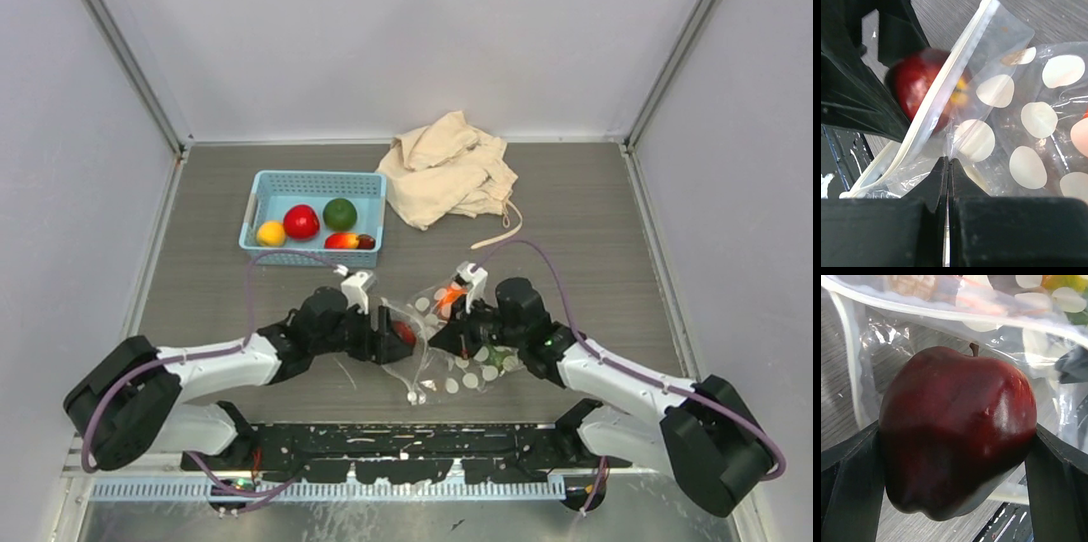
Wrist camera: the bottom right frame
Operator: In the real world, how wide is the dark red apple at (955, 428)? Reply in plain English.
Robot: 6.7 cm, roughly.
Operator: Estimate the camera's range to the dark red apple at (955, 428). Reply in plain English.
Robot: Estimated at 9.8 cm.
